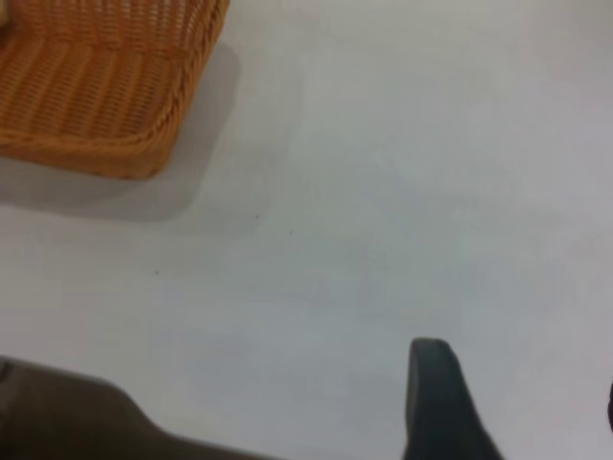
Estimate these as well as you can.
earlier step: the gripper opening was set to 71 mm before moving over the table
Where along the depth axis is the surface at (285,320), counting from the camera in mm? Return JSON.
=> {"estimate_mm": 438}
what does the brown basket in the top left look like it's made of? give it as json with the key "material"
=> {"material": "wicker"}
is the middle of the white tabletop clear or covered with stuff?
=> clear
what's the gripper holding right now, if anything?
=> nothing
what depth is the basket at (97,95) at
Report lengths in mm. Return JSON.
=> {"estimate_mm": 513}
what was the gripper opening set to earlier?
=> 71 mm
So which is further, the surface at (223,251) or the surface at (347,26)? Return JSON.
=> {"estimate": "surface at (347,26)"}
